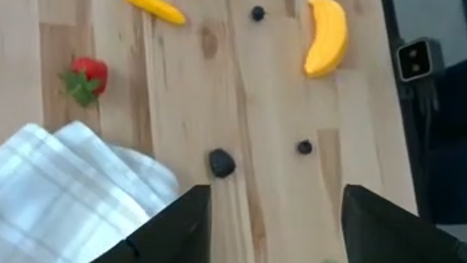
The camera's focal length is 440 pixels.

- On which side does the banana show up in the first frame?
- right
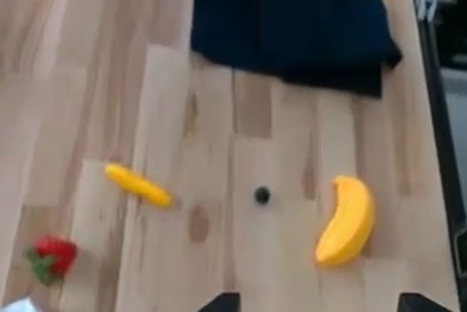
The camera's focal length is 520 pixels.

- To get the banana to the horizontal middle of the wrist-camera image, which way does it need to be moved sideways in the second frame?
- left
